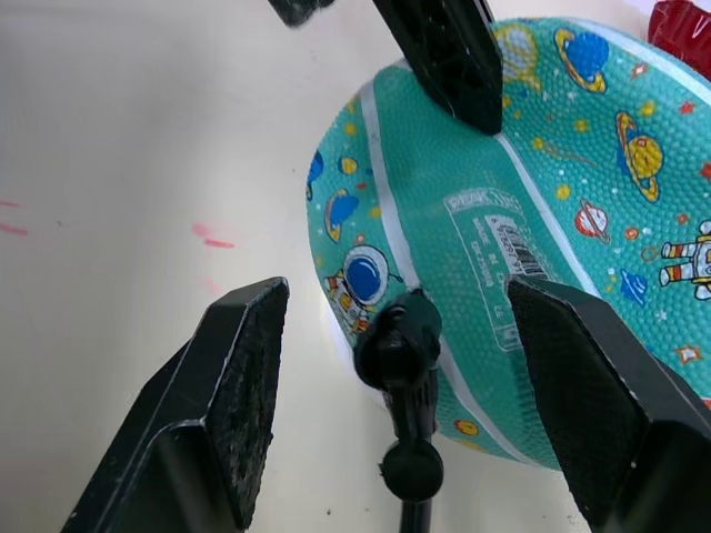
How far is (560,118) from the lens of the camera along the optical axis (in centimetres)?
15.5

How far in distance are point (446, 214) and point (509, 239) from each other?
0.02 meters

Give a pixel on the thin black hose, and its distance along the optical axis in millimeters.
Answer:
(406,365), 89 millimeters

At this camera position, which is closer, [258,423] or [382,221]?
[258,423]

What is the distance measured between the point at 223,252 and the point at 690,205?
19.1 centimetres

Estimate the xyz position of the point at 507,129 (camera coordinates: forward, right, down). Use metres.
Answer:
(0.167, 0.060, -0.052)

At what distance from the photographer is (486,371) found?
11.7 cm

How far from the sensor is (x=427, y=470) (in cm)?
9.2

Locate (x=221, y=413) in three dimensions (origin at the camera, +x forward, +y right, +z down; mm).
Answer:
(62, -19, 22)

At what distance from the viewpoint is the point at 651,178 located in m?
0.14

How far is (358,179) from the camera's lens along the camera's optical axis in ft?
0.54

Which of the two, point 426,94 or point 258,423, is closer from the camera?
point 258,423

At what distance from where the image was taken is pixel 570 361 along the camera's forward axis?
0.240ft

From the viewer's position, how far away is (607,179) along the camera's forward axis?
0.15m

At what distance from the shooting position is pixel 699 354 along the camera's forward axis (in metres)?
0.11

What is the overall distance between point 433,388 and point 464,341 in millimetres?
26

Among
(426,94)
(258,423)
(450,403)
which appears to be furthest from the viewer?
(426,94)

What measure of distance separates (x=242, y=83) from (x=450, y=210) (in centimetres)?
20.2
